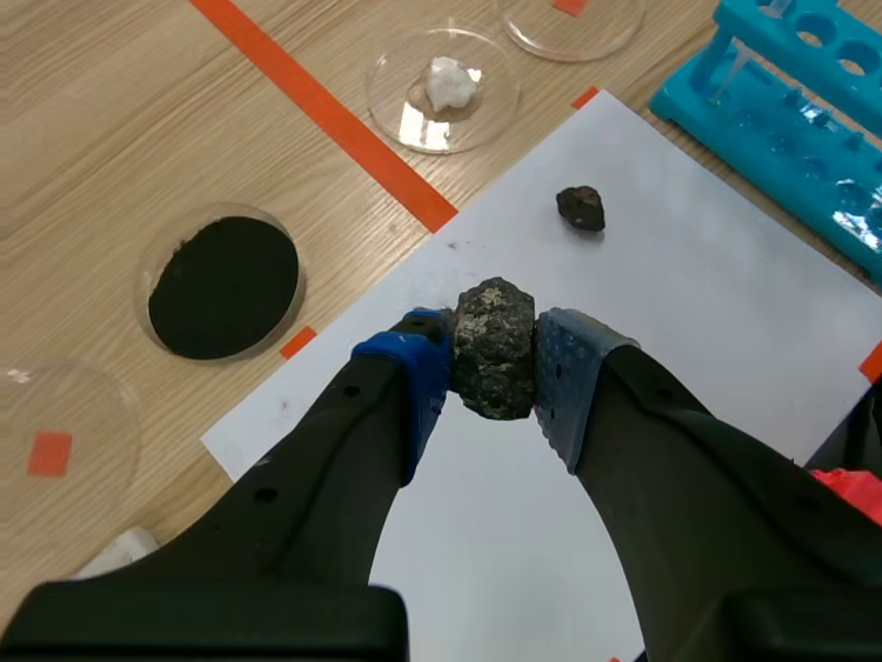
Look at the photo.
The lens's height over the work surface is 10.5 inches.
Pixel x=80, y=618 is 8.4 inches above the work surface.
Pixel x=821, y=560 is 7.8 inches above the work surface.
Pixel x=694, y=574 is 6.8 inches above the work surface.
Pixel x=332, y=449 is 7.1 inches above the work surface.
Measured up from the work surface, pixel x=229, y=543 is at 7.6 inches.
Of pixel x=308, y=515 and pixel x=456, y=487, pixel x=308, y=515 is higher.
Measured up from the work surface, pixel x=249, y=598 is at 8.3 inches.
